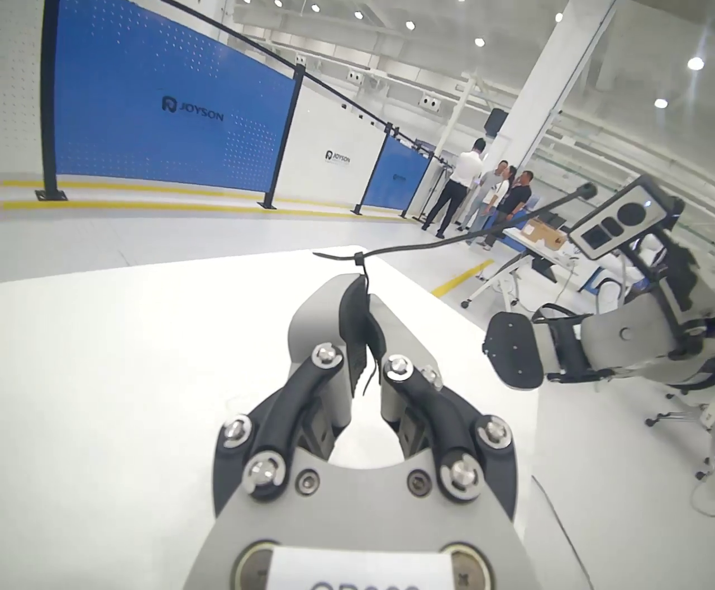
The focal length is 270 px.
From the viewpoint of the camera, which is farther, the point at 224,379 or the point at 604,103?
the point at 604,103

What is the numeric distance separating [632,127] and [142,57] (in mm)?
6016

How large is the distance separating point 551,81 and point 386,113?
288.1cm

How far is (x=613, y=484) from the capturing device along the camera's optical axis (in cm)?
124.9

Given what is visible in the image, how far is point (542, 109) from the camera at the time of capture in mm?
3262

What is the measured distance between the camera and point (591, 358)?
17.5 cm

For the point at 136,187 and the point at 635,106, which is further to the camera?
the point at 635,106

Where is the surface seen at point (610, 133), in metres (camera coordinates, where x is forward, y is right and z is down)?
(3.955, 3.999, -2.608)

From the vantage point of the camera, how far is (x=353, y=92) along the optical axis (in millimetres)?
4875

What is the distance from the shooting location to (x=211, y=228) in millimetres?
1816

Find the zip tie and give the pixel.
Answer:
(361, 258)

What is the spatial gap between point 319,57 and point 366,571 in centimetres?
611.8

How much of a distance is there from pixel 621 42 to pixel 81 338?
5690 millimetres

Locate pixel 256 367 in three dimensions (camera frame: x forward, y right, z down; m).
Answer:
(0.331, -0.133, 0.091)

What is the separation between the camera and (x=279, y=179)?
2.489 metres

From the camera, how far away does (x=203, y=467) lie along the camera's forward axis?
0.731 ft

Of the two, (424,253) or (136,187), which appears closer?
(136,187)

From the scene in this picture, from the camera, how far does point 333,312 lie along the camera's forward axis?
94mm
